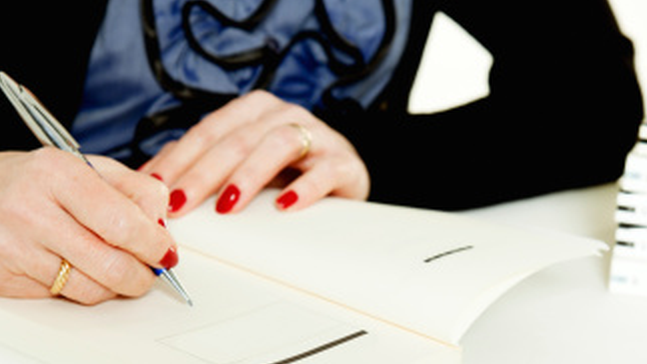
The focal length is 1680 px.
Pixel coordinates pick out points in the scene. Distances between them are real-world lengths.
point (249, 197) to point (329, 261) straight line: 8.8 centimetres.
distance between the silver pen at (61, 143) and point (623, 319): 25.7 centimetres.
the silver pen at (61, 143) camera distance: 71.6 centimetres.
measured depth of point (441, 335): 66.4 centimetres.
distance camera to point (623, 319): 74.5 centimetres.
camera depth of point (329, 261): 71.2 centimetres.
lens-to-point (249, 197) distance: 78.5 centimetres.
